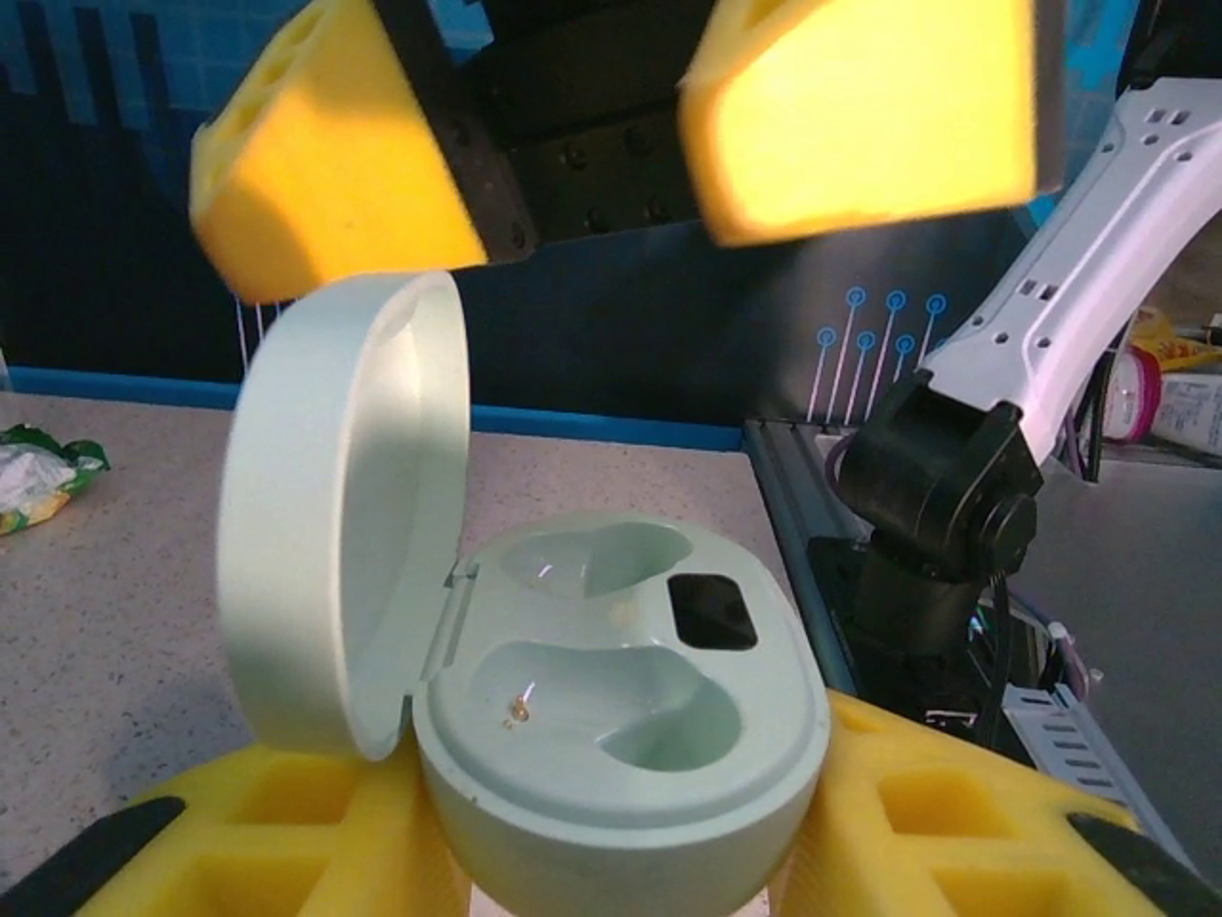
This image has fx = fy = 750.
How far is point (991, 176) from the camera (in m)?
0.076
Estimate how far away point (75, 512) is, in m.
0.483
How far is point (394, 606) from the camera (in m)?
0.079
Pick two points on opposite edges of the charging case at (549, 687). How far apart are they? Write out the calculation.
Real size ≈ 5.7 cm
Edge pixels: (239, 402), (764, 884)
Size in the image = √((764 - 239)² + (884 - 402)²) = 713 px
